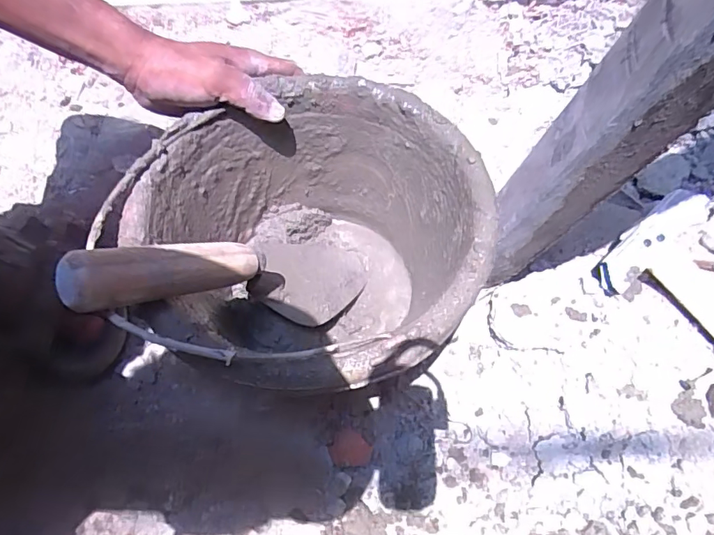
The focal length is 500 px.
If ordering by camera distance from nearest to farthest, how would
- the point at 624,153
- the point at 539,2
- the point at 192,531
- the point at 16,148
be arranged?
the point at 624,153 < the point at 192,531 < the point at 16,148 < the point at 539,2

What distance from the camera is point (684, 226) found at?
507mm

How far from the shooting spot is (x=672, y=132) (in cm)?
26.2

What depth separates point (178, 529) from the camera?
1.330 feet

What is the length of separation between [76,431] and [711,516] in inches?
21.13

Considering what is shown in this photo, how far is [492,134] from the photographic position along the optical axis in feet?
1.92

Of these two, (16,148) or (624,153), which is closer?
(624,153)

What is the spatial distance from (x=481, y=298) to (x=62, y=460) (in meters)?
0.40

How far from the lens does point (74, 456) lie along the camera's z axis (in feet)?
1.44

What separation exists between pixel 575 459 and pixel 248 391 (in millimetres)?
285

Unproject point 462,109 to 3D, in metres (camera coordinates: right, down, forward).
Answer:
(0.127, -0.192, 0.607)

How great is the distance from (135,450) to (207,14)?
571 mm

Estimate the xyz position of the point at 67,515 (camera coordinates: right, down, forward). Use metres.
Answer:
(-0.239, 0.204, 0.412)

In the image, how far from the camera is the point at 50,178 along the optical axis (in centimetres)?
55.4

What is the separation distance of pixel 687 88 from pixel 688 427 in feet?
1.02

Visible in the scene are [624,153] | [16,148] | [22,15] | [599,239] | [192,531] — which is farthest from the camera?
[16,148]

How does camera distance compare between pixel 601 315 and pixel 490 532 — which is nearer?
pixel 490 532

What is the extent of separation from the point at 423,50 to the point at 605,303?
39.0 cm

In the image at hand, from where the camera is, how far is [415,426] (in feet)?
1.46

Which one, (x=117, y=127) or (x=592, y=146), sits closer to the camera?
(x=592, y=146)

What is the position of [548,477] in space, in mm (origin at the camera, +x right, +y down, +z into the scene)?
(159, 174, 415)

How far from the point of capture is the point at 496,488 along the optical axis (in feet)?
1.40

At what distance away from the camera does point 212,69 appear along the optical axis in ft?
1.16
